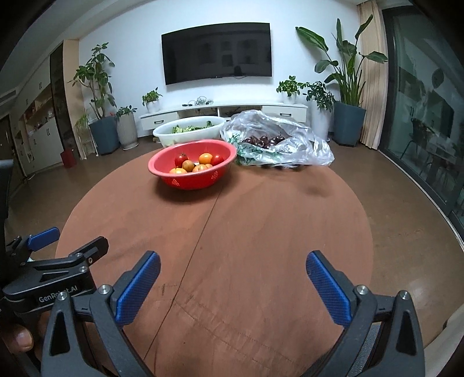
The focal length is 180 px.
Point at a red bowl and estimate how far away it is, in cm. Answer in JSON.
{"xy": [161, 162], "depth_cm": 39.1}
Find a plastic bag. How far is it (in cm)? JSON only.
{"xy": [279, 156], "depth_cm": 36.7}
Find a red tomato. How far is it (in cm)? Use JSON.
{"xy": [182, 157], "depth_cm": 37.8}
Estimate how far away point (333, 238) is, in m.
0.240
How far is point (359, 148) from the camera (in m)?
1.880
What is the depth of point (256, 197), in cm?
33.1
